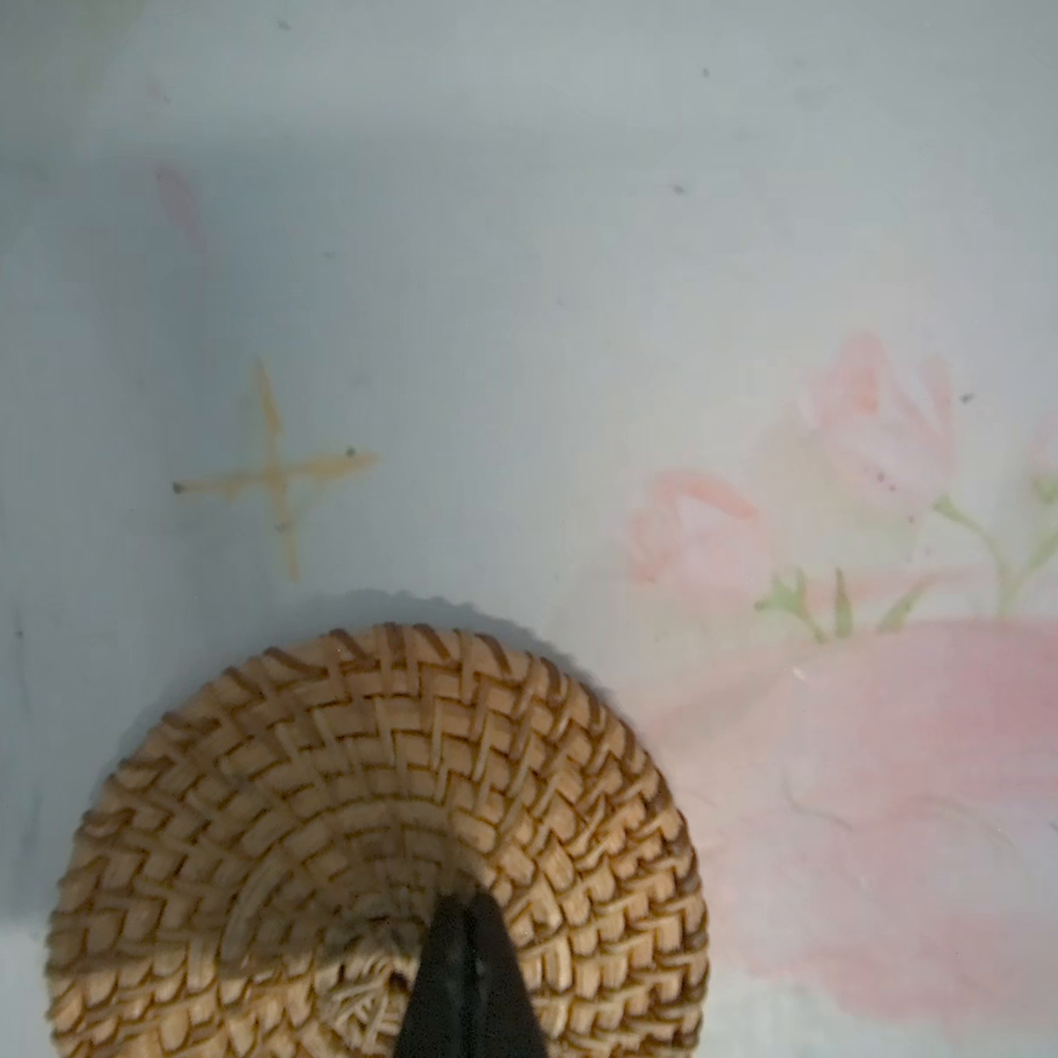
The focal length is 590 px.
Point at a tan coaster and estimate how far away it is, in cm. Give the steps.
Location: (393, 765)
Endpoints: (76, 841), (689, 841)
Size in pixels = 689 − 76 = 613 px
Actual size ≈ 9.8 cm
Distance = focal length × actual size / size in pixels = 590 × 9.8 / 613 = 9.4 cm
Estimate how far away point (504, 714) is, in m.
0.094
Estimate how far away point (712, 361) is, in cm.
9.5
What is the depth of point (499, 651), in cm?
9.4
